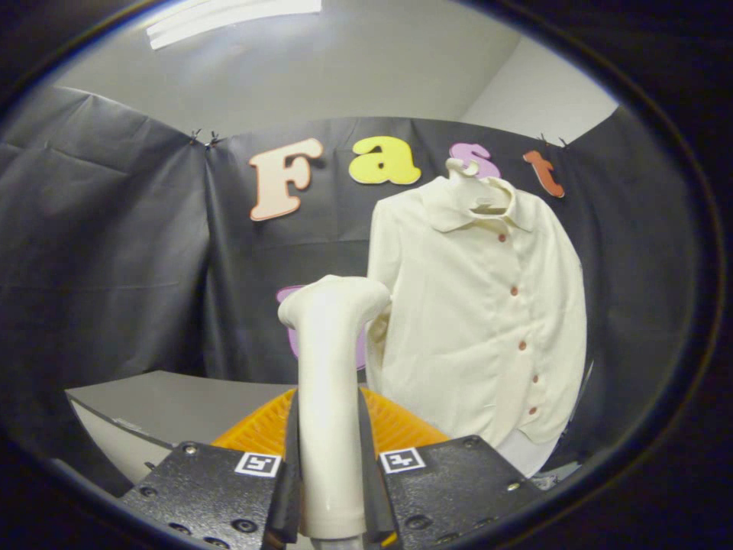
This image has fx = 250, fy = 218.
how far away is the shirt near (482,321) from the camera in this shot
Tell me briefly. Maybe 34 centimetres.
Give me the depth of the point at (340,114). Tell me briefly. Depth: 96 centimetres.
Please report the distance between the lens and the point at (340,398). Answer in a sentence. It's roughly 11 centimetres from the lens.
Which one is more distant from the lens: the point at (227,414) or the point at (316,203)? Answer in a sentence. I think the point at (316,203).
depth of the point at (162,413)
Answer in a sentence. Its depth is about 21 centimetres.
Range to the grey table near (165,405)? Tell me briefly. Maybe 24 centimetres.
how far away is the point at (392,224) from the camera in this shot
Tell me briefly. 39 centimetres, roughly.
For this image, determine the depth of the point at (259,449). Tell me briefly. 7 centimetres, roughly.
